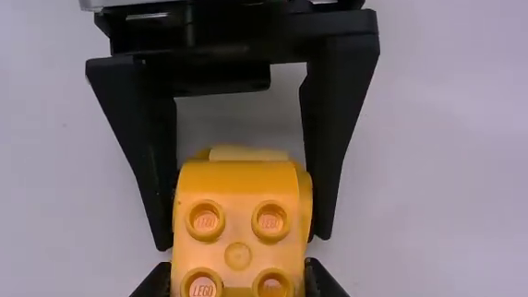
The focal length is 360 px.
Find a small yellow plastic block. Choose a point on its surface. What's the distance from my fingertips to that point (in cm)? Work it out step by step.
Where the fingertips would meet: pixel (236, 280), depth ≈ 9.5 cm
Small yellow plastic block: pixel (244, 201), depth ≈ 9.3 cm
Ahead = object depth - fingertip depth = 9.3 - 9.5 = -0.2 cm
Right of the fingertips ≈ 0.2 cm
Down from the fingertips ≈ -2.1 cm
Straight-line distance = √(ahead² + right² + down²) = √((-0.2)² + 0.2² + (-2.1)²) = 2.1 cm
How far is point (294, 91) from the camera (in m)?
0.215
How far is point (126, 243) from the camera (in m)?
0.164
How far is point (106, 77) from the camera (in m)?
0.126
